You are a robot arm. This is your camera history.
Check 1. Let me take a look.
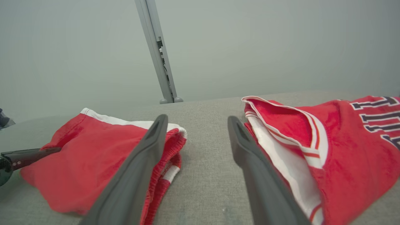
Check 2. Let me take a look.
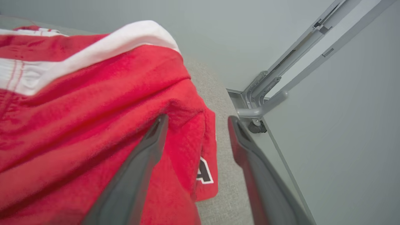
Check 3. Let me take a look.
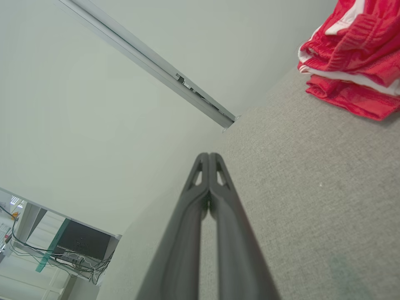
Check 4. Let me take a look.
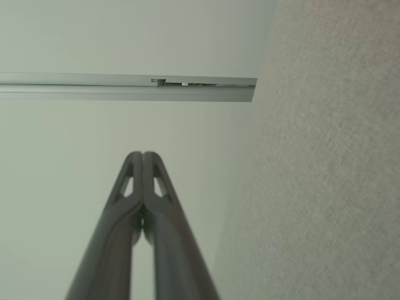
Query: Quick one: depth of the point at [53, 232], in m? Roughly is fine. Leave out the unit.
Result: 0.94
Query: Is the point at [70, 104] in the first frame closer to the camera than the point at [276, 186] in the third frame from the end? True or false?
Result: false
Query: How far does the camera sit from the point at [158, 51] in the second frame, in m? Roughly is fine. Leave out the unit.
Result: 0.13
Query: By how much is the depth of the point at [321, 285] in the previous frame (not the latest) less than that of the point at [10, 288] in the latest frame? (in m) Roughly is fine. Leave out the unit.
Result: 0.97
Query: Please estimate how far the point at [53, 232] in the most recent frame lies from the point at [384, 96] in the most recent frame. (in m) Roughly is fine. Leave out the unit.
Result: 1.04
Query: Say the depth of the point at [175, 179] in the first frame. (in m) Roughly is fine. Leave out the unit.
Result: 0.20
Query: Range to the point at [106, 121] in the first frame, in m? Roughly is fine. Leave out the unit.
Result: 0.32
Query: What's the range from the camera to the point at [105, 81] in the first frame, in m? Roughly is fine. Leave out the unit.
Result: 0.69
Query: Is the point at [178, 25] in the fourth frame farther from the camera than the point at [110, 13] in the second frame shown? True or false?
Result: true
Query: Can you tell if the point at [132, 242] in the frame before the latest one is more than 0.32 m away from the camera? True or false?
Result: true
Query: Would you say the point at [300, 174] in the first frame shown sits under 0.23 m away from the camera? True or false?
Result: true
